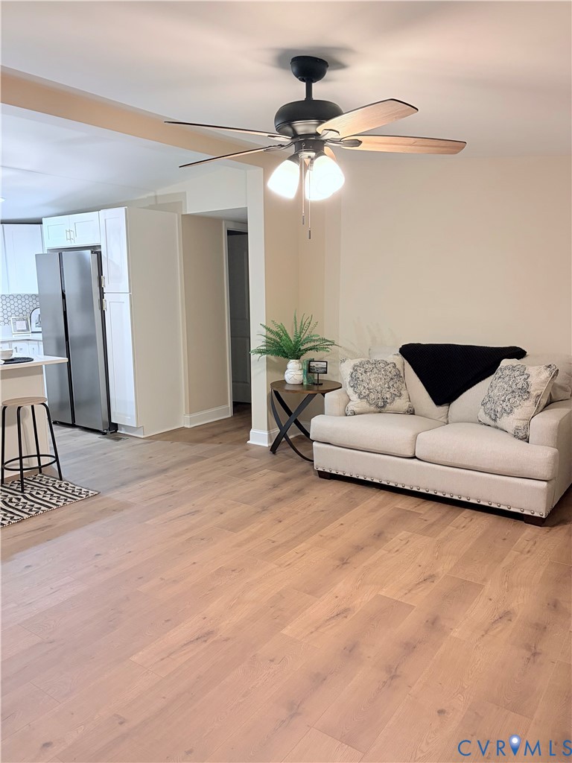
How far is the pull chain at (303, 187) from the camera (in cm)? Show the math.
Edges: (303, 158), (303, 225)
True size ≈ 28.0 cm
Apparent size = 225 − 158 = 67 px
Focal length ≈ 570 px
Distance = focal length × true size ÷ apparent size = 570 × 28.0 ÷ 67 = 238.2 cm
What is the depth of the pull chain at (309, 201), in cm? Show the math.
Edges: (308, 161), (309, 240)
True size ≈ 32.9 cm
Apparent size = √((309 − 308)² + (240 − 161)²) = 79 px
Distance = focal length × true size ÷ apparent size = 570 × 32.9 ÷ 79 = 237.4 cm
